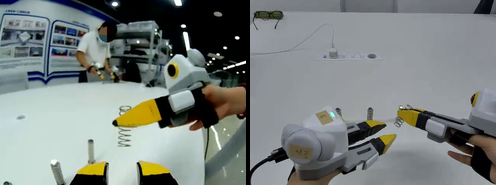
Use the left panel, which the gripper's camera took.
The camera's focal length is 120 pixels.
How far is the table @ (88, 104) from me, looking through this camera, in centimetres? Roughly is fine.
Roughly 61 centimetres
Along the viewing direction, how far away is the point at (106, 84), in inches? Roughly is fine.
Roughly 56 inches
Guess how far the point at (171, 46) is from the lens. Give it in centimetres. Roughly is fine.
Roughly 367 centimetres
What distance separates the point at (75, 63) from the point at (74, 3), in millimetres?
Roughly 1423 millimetres
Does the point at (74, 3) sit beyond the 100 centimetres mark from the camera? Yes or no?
Yes
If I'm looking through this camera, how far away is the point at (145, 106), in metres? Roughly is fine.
Roughly 0.14 metres
